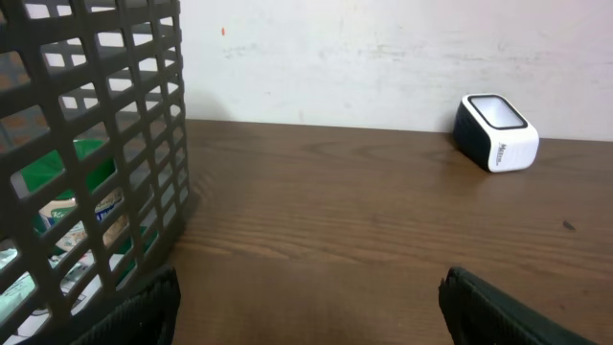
can u tell if the green lid is left or right of gripper
Use a full sentence.
In the photo, the green lid is found to the left of the gripper.

Tell me the distance from the camera to the green lid. Use a full sentence.
Measured from the camera, the green lid is 9.4 inches away.

